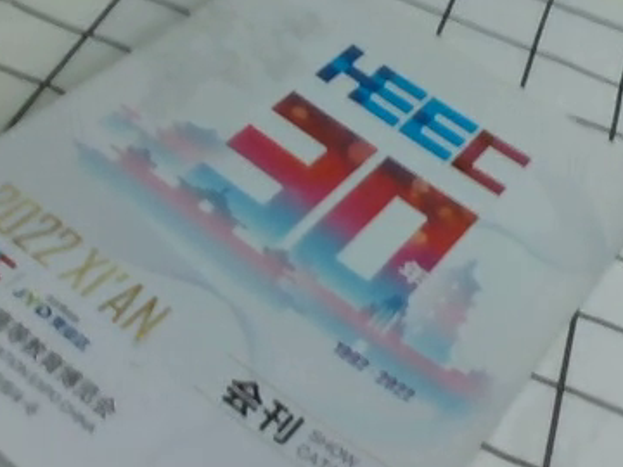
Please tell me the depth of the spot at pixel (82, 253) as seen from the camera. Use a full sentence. The distance between the camera and the spot at pixel (82, 253) comes out to 0.381 m.
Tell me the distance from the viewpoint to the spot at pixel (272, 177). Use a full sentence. The depth at the spot at pixel (272, 177) is 0.429 m.
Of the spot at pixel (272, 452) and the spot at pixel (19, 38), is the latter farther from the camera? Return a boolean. True
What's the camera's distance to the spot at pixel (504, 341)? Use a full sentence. The spot at pixel (504, 341) sits 0.404 m from the camera.
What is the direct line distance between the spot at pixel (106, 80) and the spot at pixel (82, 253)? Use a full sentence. The distance separating the spot at pixel (106, 80) and the spot at pixel (82, 253) is roughly 0.093 m.
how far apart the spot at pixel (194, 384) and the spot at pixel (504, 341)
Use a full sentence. The direct distance between the spot at pixel (194, 384) and the spot at pixel (504, 341) works out to 0.124 m.
